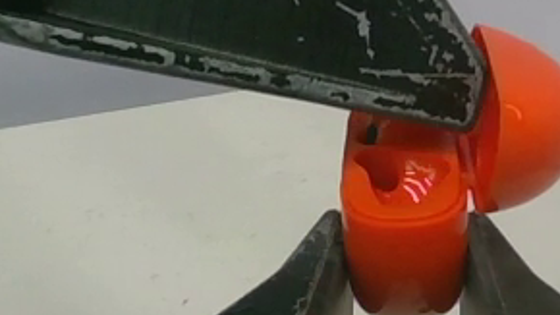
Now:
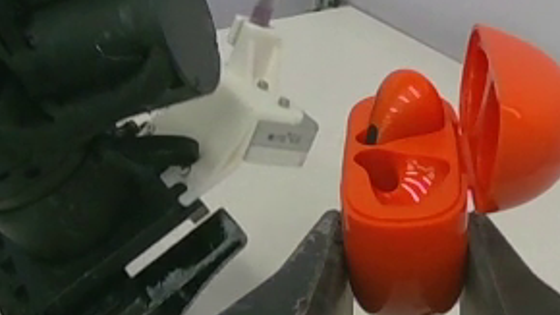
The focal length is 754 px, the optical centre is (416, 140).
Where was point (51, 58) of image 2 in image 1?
moved
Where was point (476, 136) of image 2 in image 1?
moved
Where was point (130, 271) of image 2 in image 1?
out of view
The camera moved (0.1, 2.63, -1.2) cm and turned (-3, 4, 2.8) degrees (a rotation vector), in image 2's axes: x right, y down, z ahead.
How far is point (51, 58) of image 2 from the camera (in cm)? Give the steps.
In image 1: it moved, so can't triangulate
Depth by eye ≈ 24.1 cm
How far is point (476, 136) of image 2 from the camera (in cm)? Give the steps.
In image 1: it moved, so can't triangulate
Depth by eye ≈ 12.5 cm
